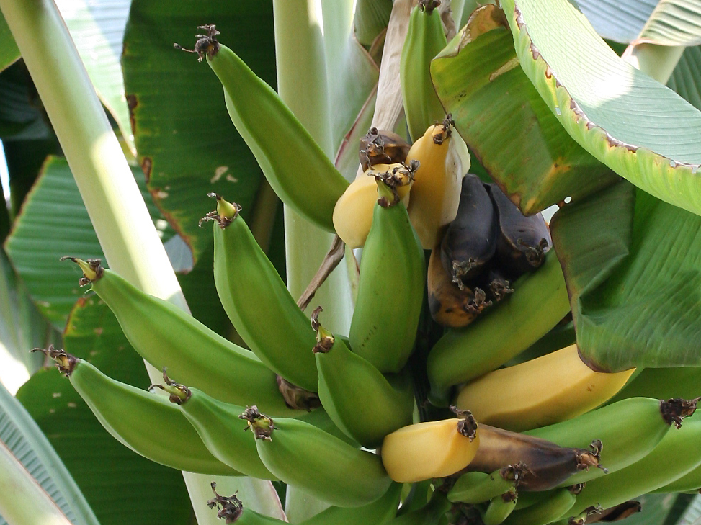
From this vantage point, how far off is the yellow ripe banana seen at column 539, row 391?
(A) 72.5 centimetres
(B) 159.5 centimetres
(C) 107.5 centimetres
(C)
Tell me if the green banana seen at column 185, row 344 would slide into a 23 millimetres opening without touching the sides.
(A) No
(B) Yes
(A)
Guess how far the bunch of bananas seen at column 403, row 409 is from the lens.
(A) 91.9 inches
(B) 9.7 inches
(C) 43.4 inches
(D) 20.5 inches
(C)
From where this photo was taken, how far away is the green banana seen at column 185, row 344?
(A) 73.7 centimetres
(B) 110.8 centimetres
(B)
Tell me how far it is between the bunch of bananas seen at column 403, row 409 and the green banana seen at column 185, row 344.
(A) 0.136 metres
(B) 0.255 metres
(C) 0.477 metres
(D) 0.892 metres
(A)
